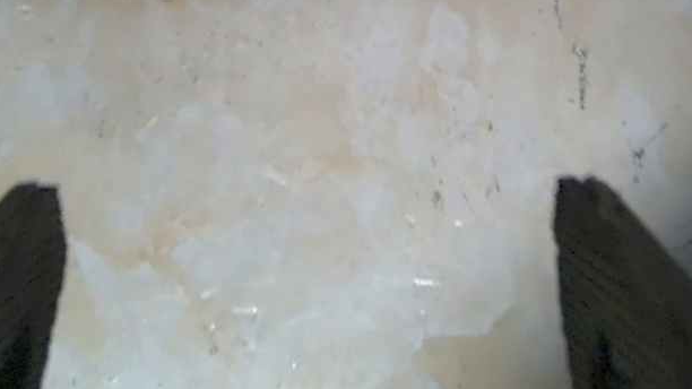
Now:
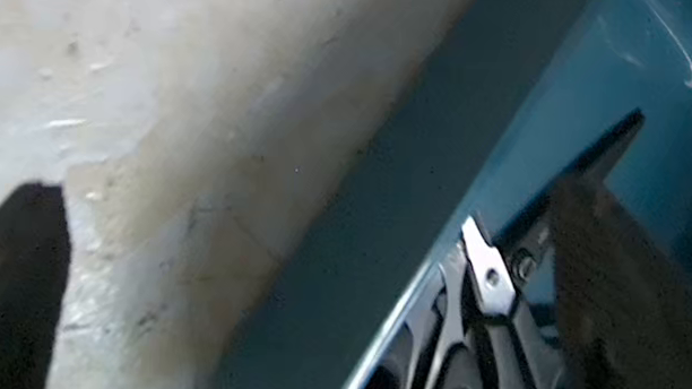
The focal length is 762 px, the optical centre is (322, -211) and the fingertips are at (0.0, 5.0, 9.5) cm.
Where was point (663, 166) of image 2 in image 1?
out of view
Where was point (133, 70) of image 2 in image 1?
[493, 236]
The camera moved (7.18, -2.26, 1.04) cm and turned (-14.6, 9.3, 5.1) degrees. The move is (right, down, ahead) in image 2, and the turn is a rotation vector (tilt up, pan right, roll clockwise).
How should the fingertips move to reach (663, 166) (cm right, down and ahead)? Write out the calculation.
Same point in image 1: out of view, so can't triangulate
Depth ≈ 30.0 cm
Right of the camera ≈ 13.5 cm
Down from the camera ≈ 14.0 cm
Offset = (right, down, depth) - fingertips = (13.5, 14.0, 30.0) - (0.0, 5.0, 9.5) = (13.5, 9.0, 20.5) cm
If I closed now, would that point be between the fingertips? no
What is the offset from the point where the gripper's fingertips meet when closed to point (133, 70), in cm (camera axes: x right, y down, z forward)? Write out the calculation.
Same point in image 1: (493, 236)
Lens distortion: small
Without the rotation = (493, 236) rotated by (14.6, -9.3, -5.1) degrees = (382, -12)
Shift in x = 382 - 133 = 249 px
Pixels from centre = 382 - 322 = 60 px
Depth = (focal length * move right - pixels from centre * move ahead) / shift = (762 * 7.18 - 60 * 1.04) / 249 = (5471.16 - 62.4) / 249 = 5408.76 / 249 = 21.7 cm
Right of the camera ≈ -5.3 cm
Down from the camera ≈ 7.5 cm
Offset = (right, down, depth) - fingertips = (-5.3, 7.5, 21.7) - (0.0, 5.0, 9.5) = (-5.3, 2.5, 12.2) cm
If I closed now, would that point be between the fingertips? no
